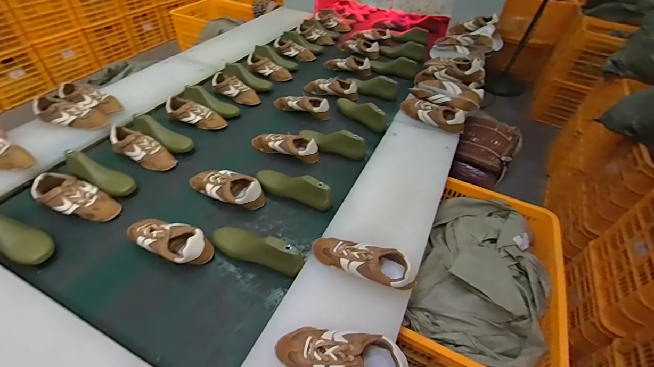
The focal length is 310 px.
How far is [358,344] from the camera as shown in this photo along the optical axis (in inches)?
21.78

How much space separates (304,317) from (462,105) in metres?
0.931

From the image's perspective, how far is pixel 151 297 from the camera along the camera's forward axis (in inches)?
27.28

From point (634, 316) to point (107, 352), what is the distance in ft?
4.892

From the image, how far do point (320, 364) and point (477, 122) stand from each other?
136.3cm

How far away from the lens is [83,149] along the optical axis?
3.153 ft

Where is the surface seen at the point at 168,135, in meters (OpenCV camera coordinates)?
(-0.521, -0.158, 1.030)

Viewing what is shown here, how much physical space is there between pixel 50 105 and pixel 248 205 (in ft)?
2.615

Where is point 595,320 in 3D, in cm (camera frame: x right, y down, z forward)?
(98.2, 50.1, 114.5)

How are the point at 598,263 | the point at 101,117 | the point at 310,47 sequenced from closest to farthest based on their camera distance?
the point at 101,117 → the point at 598,263 → the point at 310,47

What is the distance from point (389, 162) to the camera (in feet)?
3.124

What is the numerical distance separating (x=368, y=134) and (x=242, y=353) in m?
0.810

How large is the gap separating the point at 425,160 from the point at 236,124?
27.39 inches

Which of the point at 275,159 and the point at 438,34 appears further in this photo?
the point at 438,34

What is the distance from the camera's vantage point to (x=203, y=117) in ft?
3.753

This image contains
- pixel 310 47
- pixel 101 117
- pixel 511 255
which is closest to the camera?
pixel 511 255

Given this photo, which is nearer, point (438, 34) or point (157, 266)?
point (157, 266)

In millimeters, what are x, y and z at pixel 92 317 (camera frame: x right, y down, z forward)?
(-486, 279, 649)

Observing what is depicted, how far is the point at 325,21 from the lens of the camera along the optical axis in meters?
1.946

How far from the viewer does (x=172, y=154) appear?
3.357 ft

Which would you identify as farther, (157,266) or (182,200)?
(182,200)

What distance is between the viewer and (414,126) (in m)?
1.146

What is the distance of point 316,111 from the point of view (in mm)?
1206
